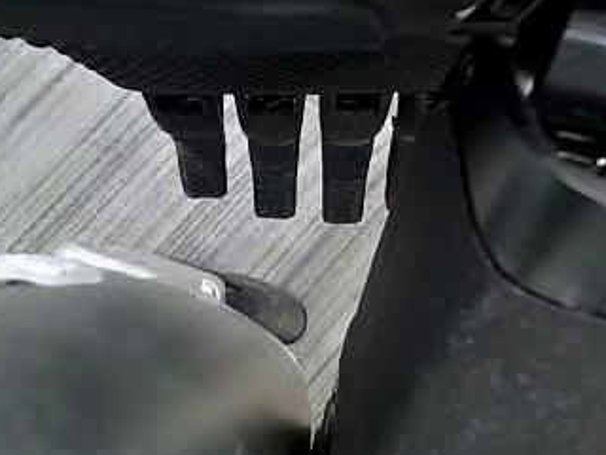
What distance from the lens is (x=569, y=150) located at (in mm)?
62

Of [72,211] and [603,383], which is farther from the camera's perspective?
[72,211]

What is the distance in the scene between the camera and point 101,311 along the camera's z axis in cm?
9.0

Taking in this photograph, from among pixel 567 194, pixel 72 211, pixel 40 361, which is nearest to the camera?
pixel 567 194

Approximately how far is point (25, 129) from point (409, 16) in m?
0.652

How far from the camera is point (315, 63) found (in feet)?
0.281

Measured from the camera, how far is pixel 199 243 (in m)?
0.632

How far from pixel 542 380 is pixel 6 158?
663 millimetres

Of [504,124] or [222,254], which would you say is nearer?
[504,124]

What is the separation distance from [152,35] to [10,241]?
0.627 meters

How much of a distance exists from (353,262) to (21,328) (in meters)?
0.576

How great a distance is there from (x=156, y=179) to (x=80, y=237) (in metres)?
0.101

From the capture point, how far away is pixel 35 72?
0.631 m

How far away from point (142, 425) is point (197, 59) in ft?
0.176

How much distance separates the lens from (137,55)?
0.080 m

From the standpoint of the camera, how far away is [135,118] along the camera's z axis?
2.092 feet

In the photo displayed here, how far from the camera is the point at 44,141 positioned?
62.6 centimetres

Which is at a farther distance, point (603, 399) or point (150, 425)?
point (150, 425)

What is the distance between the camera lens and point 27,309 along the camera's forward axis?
8.0 centimetres

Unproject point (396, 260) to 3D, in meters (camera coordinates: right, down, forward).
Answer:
(0.011, 0.004, 0.069)

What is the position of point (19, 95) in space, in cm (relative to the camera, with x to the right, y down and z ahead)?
(-31.0, -14.5, 62.7)

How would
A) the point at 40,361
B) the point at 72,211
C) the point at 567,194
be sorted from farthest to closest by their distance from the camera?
the point at 72,211, the point at 40,361, the point at 567,194

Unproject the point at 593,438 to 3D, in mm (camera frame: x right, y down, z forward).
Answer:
(33, 24, 66)
